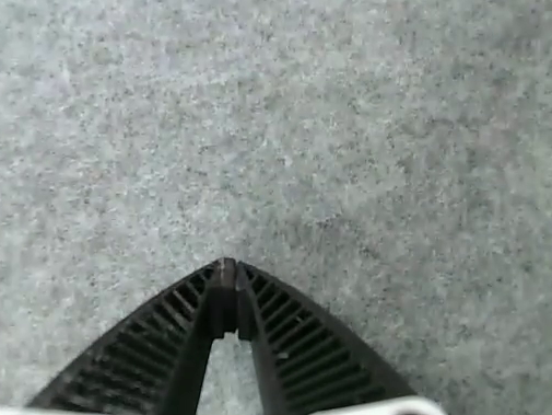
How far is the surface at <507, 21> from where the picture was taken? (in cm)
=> 14.0 cm
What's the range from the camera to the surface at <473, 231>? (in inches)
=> 5.4 in
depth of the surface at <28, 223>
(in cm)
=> 14.0 cm
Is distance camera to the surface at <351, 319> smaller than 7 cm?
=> No
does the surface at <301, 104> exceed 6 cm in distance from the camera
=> Yes
